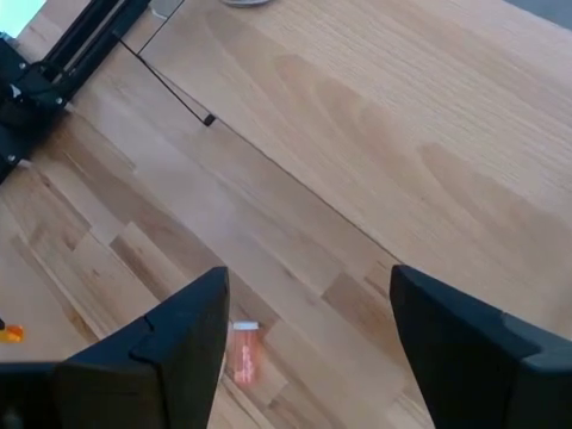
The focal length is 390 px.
Prompt: Ranking point (508, 35) and point (4, 352) by distance from the camera, which comes out farther?
Response: point (4, 352)

Prompt: Give the depth of point (454, 240) relative to the camera.
Response: around 10.0 inches

Prompt: Work out which of point (340, 286) and point (94, 113) is closer to the camera.
Response: point (340, 286)

Prompt: quick q: point (211, 224) under 25 inches from the cam? (Y/N)
Response: Y

Prompt: Find the depth of point (213, 109).
Response: around 12.8 inches

Prompt: Distance between point (454, 240) and point (340, 286) please
Response: around 7.0 inches

Prompt: What distance is there between point (94, 113) and point (4, 352)?
Response: around 13.6 inches

